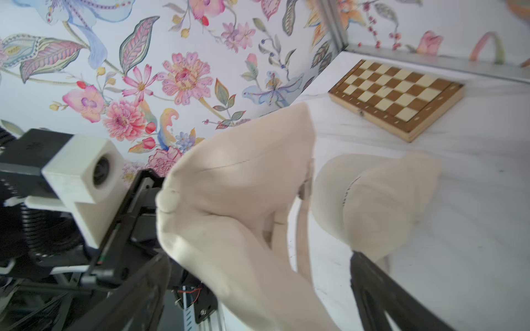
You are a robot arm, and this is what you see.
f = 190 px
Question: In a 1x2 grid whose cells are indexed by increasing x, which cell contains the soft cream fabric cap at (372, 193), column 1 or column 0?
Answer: column 1

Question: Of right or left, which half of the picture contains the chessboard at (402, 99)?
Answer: right

